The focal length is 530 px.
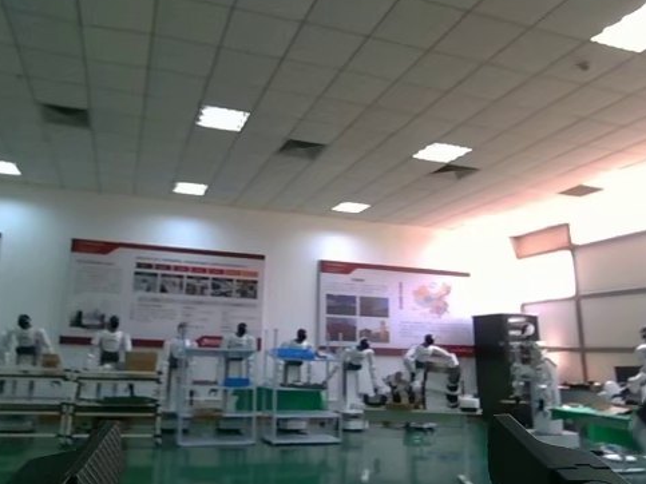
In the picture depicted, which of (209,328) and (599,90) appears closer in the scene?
(599,90)

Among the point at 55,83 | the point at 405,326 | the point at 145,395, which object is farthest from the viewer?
the point at 405,326

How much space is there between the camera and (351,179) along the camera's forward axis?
306.37 inches

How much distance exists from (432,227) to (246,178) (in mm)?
4311

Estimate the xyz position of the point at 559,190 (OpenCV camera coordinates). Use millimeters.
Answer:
(3706, -819, 8443)

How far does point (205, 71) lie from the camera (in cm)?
482.6

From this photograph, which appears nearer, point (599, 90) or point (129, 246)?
point (599, 90)

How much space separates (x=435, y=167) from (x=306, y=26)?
3665 millimetres

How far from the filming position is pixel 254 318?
8.66 m

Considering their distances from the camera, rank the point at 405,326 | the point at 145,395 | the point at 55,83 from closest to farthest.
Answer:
the point at 55,83
the point at 145,395
the point at 405,326

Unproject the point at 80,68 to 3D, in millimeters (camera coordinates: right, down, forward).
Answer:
(-2284, -1634, 4708)

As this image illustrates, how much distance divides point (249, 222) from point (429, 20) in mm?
5686

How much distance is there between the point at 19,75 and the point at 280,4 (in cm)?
278.0

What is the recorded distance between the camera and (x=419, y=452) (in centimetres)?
666.3

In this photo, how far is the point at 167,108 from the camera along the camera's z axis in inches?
218.70

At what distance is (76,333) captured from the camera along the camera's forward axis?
25.106 feet

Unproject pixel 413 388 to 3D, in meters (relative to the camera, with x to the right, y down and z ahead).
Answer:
(0.881, 1.427, 5.289)

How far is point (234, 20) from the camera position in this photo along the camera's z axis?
13.402 ft

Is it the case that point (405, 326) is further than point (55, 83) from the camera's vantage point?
Yes

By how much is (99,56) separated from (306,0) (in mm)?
2025

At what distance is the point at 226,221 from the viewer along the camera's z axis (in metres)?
9.06

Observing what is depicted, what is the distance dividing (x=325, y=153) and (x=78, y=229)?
427.9 cm

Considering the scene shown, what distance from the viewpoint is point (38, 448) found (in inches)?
236.48
